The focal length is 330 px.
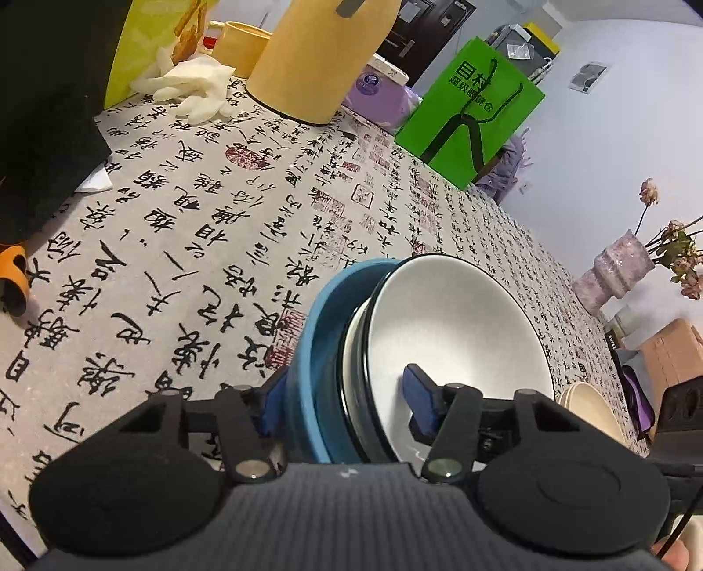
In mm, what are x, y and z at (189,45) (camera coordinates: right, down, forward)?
(-209, -322, 298)

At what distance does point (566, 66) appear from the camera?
74.65 inches

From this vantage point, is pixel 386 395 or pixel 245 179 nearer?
pixel 386 395

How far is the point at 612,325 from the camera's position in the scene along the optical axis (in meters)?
0.746

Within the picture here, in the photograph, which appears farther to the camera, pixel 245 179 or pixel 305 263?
pixel 245 179

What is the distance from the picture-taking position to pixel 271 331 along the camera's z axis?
190 mm

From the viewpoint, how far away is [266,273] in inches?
8.58

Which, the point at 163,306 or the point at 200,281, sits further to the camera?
the point at 200,281

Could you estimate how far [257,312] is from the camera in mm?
194

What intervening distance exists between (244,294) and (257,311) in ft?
0.045

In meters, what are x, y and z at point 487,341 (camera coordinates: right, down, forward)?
(0.077, 0.027, 0.171)

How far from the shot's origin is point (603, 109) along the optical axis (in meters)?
1.353

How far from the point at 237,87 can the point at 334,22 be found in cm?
17.0

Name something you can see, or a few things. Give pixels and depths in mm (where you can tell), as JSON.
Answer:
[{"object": "green paper bag", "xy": [470, 110], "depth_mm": 526}, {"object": "cream bowl", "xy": [589, 408], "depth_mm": 320}, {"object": "pink vase", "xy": [615, 272], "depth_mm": 652}, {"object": "blue bowl", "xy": [307, 351]}, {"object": "white glove", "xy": [189, 88], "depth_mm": 278}, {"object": "calligraphy-print tablecloth", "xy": [197, 211], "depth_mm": 215}]

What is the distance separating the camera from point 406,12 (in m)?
3.344

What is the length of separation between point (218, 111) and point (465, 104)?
0.448 meters

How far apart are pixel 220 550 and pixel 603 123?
2.287 metres

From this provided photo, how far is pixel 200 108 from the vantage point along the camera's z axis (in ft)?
0.920
